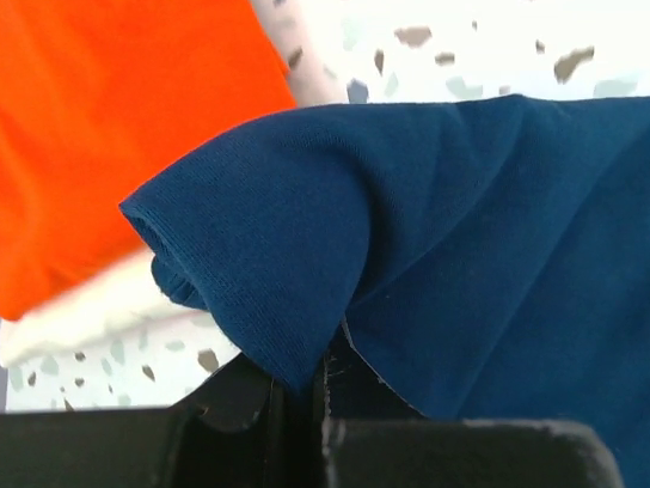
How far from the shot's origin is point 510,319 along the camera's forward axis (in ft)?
0.589

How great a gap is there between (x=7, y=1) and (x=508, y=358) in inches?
13.18

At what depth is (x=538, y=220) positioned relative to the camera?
172mm

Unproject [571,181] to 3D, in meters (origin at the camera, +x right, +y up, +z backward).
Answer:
(0.094, 0.024, -0.174)

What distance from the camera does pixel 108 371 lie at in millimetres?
354

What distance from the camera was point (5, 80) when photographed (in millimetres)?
282

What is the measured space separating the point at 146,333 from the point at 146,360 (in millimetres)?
20

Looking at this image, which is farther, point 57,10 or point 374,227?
point 57,10

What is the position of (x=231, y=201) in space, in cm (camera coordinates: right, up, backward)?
(-2.0, 0.9, -9.9)

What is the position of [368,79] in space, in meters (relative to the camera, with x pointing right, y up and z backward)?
(0.024, 0.092, -0.258)

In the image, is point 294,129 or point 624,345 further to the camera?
point 624,345

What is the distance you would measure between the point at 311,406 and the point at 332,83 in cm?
22.4

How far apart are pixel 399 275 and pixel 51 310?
24.9 cm

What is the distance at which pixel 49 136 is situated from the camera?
0.259 metres

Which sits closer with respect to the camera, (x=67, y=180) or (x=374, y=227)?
(x=374, y=227)

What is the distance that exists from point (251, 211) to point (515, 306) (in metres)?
0.121

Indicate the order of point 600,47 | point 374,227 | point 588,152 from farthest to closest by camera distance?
point 600,47 > point 588,152 > point 374,227

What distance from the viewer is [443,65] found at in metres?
0.239

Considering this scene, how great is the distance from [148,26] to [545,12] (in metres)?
0.195

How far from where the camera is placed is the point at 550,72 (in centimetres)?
21.7

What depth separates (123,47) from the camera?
23.7 centimetres

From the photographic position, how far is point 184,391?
12.67 inches

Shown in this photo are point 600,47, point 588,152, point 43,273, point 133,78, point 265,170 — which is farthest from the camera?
point 43,273
